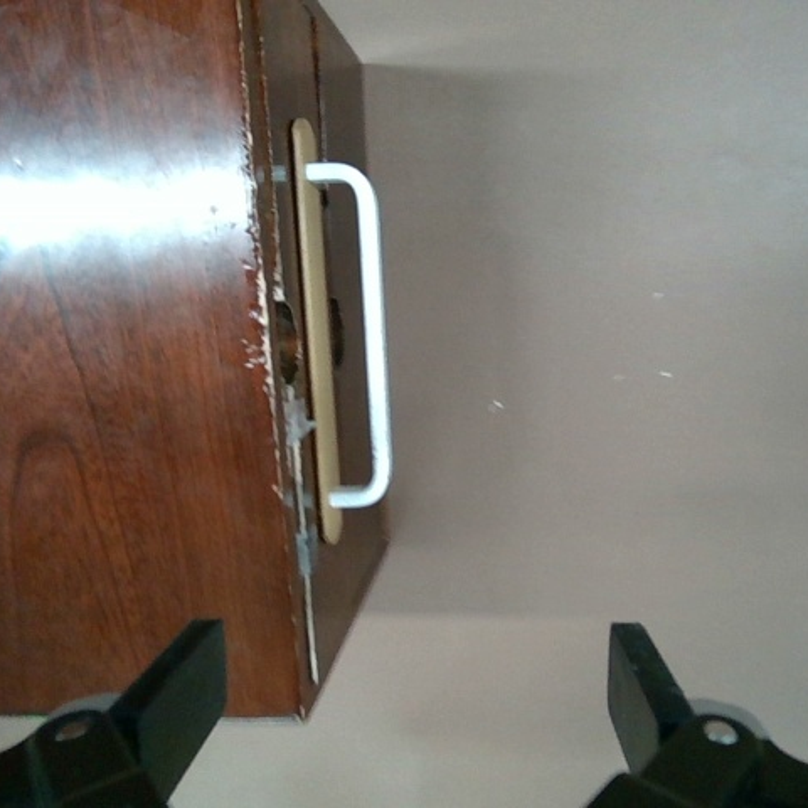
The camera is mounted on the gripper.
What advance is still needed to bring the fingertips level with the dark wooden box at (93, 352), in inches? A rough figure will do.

Roughly 4 inches.

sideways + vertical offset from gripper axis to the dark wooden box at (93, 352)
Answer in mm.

141 millimeters to the left, then 77 millimeters up.

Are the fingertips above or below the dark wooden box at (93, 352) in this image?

Below.

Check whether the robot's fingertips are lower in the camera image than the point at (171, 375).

Yes.

